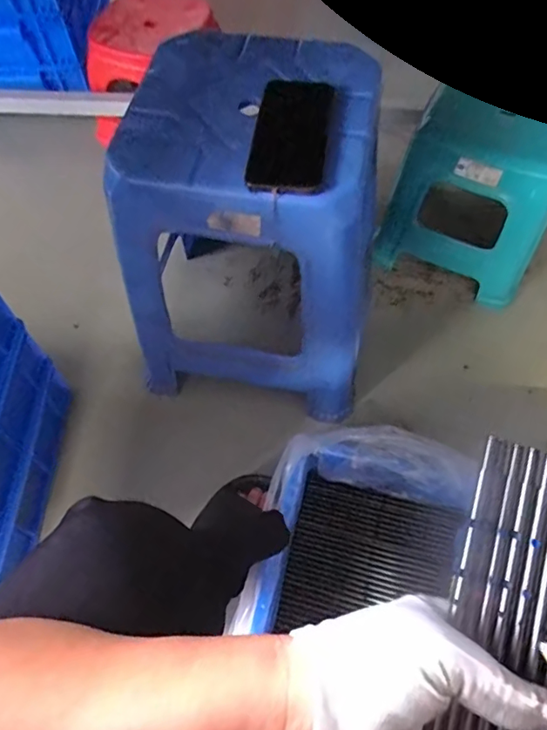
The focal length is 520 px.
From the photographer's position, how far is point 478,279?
2.965 ft

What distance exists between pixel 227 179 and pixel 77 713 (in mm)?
448

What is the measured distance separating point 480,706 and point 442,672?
0.076 feet

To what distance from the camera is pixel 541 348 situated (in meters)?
0.916

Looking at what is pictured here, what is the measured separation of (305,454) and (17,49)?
38.61 inches

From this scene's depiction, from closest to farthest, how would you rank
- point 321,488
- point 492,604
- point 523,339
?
point 492,604
point 321,488
point 523,339

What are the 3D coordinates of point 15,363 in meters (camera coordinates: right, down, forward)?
(-0.339, -0.002, 0.680)

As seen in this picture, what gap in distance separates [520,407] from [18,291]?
86.8 centimetres

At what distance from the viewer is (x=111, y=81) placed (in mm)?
1050

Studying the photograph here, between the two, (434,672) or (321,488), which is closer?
(434,672)

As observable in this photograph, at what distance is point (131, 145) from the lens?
1.762 feet

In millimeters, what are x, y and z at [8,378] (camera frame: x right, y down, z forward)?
(-341, 17, 666)

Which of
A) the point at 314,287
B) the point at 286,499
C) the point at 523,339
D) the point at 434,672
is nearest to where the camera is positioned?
the point at 434,672

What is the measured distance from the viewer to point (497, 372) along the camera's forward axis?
0.886 m

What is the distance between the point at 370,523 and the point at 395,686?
0.559 meters

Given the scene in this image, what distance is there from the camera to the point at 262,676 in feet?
0.728

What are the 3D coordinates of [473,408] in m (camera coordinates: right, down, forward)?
(0.330, 0.073, 0.853)

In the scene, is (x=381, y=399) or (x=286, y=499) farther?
(x=381, y=399)

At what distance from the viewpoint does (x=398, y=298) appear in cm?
98.1

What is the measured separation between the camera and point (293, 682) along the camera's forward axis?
0.717ft

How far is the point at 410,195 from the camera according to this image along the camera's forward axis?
35.01 inches

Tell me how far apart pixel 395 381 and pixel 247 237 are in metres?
0.412

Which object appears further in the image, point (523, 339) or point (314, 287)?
point (523, 339)
